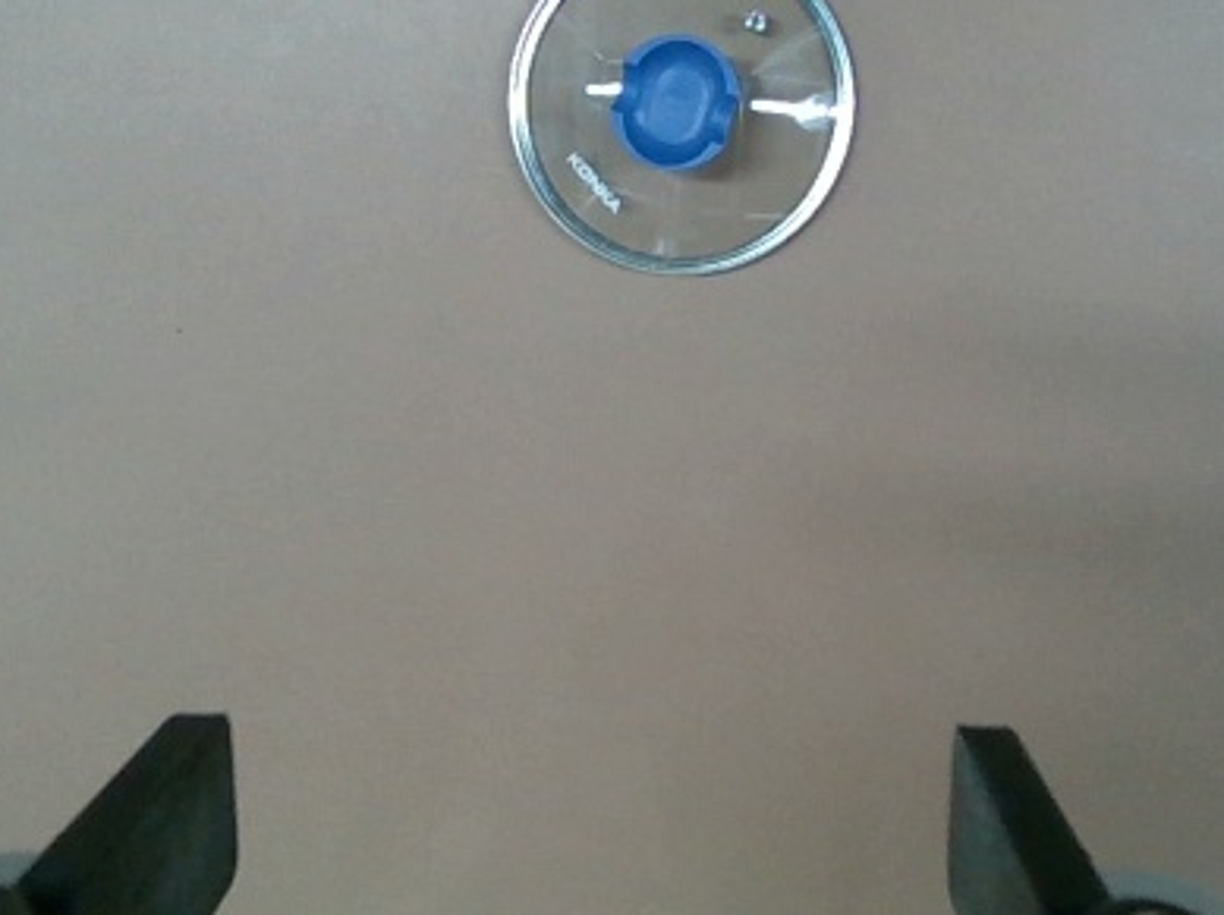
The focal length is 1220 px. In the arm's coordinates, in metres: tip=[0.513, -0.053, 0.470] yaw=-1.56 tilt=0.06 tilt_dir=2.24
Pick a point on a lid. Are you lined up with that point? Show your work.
Lid: pixel (684, 111)
Spot straight below the gripper: (692, 341)
Gap right in the image ≈ 0.001 m
Gap up in the image ≈ 0.114 m
Image right, in the arm's axes = (cos(yaw), sin(yaw)) = (cos(-1.56), sin(-1.56)) = (0.011, -1.000)
Image up, in the arm's axes = (-sin(yaw), cos(yaw)) = (1.000, 0.011)
Move = gap right * image right + gap up * image up = 0.001 * (0.011, -1.000) + 0.114 * (1.000, 0.011) = (0.114, 0.000) m
New position = tip + move = (0.513, -0.053) + (0.114, 0.000) = (0.627, -0.053) m
Length of the move = sqrt(0.114^2 + 0.000^2) = 0.114 m
Lined up (within 0.02 m)? 0.114 >= 0.02, so no
